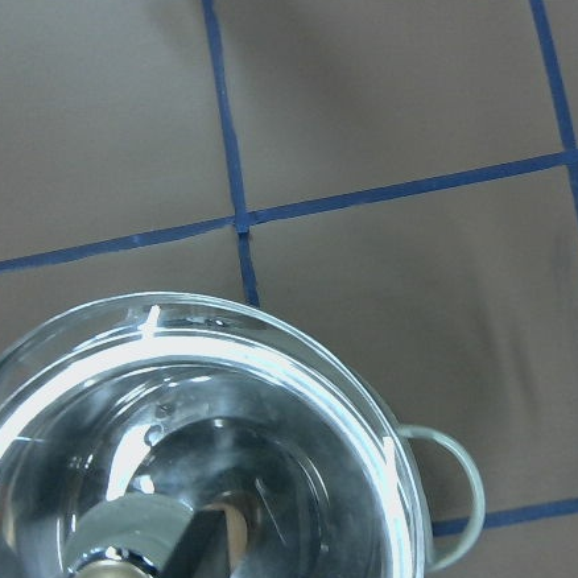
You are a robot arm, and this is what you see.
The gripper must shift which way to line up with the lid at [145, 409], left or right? left
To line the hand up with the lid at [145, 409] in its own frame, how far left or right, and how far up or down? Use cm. left by 14.5, then down by 3.4
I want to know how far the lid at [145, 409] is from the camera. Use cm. 37.3
